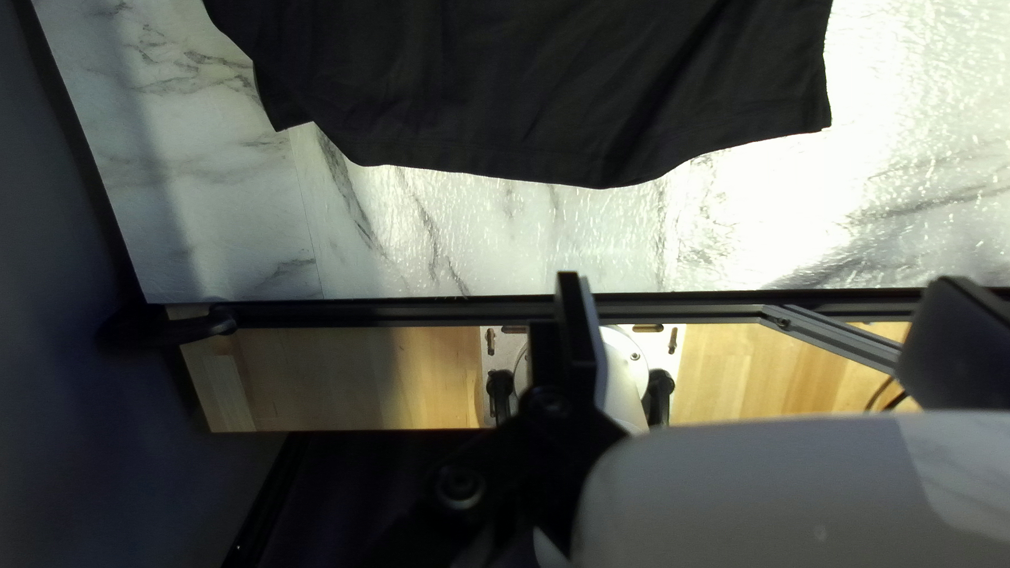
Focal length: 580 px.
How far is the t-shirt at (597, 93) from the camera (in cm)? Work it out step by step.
True size: about 40.2 cm
Endpoints: (259, 93), (826, 93)
Size in pixels = 826 - 259 = 567 px
Distance = focal length * true size / size in pixels = 580 * 40.2 / 567 = 41.1 cm
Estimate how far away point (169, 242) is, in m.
0.480
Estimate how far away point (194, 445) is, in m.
0.624
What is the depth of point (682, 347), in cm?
53.2
